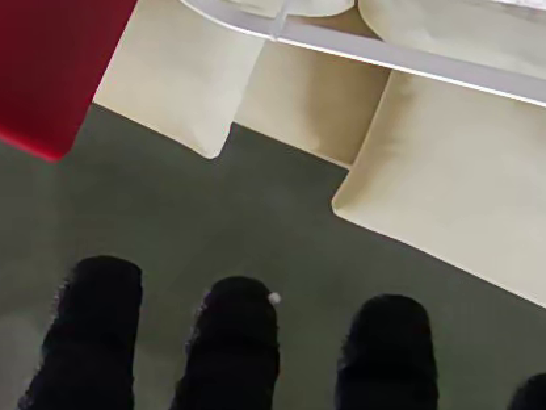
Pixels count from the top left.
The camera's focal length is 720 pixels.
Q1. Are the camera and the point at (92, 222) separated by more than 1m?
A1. No

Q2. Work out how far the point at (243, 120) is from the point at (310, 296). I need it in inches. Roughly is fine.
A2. 7in

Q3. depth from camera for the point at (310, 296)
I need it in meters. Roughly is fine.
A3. 0.61m

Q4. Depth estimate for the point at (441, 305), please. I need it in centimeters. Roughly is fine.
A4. 58cm

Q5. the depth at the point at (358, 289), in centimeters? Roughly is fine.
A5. 60cm

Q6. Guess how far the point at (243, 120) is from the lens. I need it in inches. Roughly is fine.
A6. 26in

